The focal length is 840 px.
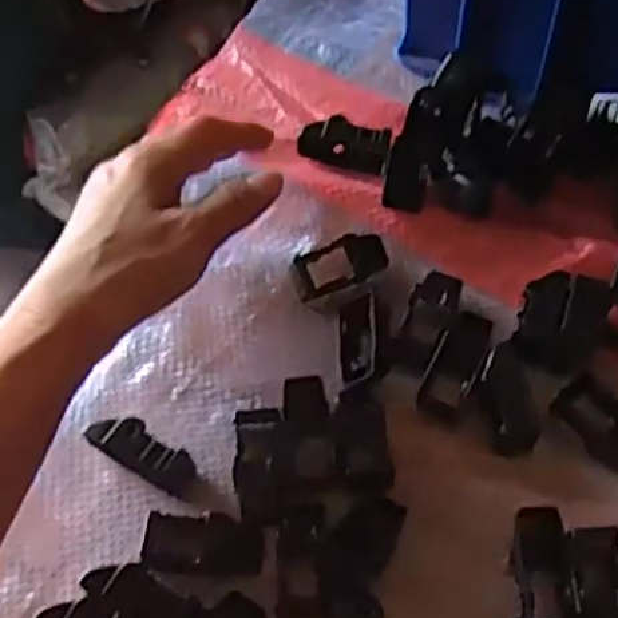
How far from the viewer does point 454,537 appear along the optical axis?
359mm

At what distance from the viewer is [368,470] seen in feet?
1.219

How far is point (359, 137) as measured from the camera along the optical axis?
460 millimetres

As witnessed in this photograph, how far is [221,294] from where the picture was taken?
0.428 metres

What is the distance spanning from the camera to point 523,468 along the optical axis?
1.227 feet

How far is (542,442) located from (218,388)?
154 millimetres

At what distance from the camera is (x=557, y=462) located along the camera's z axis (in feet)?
1.227

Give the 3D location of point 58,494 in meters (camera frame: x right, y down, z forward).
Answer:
(-0.112, 0.084, 0.376)

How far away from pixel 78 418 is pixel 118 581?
0.092 meters

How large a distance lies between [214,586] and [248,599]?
1.5 cm

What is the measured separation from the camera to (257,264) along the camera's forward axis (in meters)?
0.435

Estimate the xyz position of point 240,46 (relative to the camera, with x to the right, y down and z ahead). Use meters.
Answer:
(-0.041, -0.159, 0.531)

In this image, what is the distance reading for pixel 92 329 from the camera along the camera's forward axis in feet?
1.043

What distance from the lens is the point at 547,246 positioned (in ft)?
1.424

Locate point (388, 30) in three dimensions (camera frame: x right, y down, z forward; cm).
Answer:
(4.9, -16.8, 52.4)

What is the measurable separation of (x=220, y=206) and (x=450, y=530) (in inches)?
6.68

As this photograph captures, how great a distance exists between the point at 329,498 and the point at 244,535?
41mm

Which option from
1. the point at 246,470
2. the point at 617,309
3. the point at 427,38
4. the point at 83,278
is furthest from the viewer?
the point at 427,38

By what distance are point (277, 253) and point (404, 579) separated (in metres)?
0.178

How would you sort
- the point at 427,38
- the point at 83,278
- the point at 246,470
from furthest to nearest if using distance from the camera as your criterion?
1. the point at 427,38
2. the point at 246,470
3. the point at 83,278

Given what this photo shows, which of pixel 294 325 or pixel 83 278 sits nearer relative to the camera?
pixel 83 278

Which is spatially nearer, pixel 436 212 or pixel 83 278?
pixel 83 278

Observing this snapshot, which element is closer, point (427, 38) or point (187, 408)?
point (187, 408)
